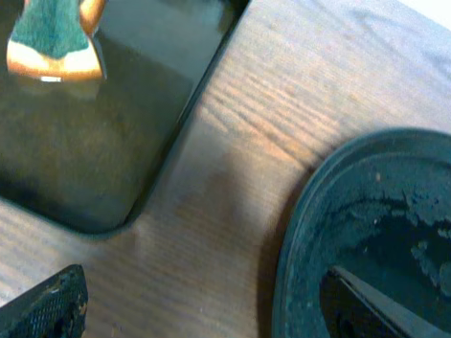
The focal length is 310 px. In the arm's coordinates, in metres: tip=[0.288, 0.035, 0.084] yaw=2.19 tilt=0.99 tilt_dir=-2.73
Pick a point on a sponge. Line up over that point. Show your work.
Sponge: at (50, 48)
Spot straight below the gripper: (152, 308)
Gap right in the picture ≈ -0.083 m
Gap up in the picture ≈ 0.144 m
Picture right, in the arm's axes = (cos(yaw), sin(yaw)) = (cos(2.19), sin(2.19)) = (-0.580, 0.814)
Picture up, in the arm's axes = (-sin(yaw), cos(yaw)) = (-0.814, -0.580)
Move = gap right · picture right + gap up · picture up = -0.083 · (-0.580, 0.814) + 0.144 · (-0.814, -0.580) = (-0.069, -0.151) m
Target = tip + move = (0.288, 0.035) + (-0.069, -0.151) = (0.219, -0.116) m
Distance to move = √((-0.069)² + (-0.151)²) = 0.166 m
Lined up before the move (within 0.02 m)? 0.166 ≥ 0.02, so no
